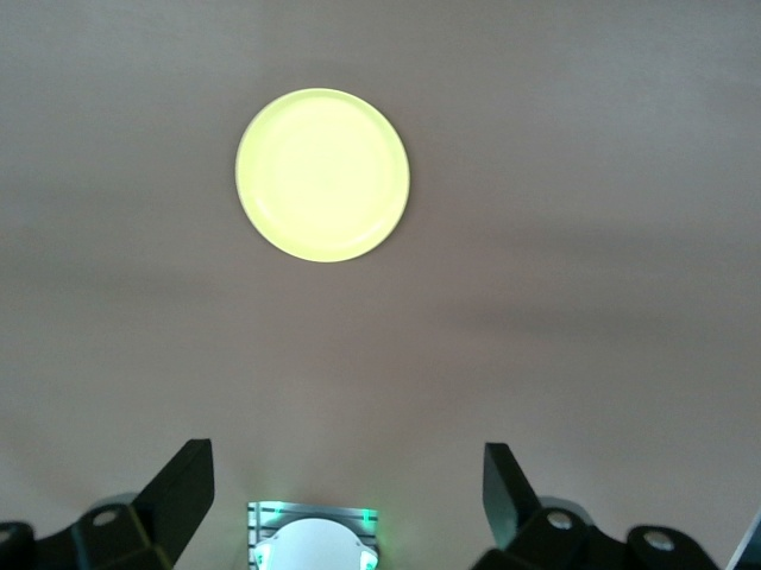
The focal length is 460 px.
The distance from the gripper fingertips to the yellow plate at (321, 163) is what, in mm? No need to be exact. Distance is 396 mm.
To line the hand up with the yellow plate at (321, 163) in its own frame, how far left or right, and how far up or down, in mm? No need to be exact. It's 54 mm to the left and 155 mm up in the gripper's frame.
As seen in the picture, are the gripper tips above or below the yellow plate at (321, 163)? The gripper tips appear below the yellow plate at (321, 163) in the picture.
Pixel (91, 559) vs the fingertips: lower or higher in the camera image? Pixel (91, 559) is lower in the camera image.
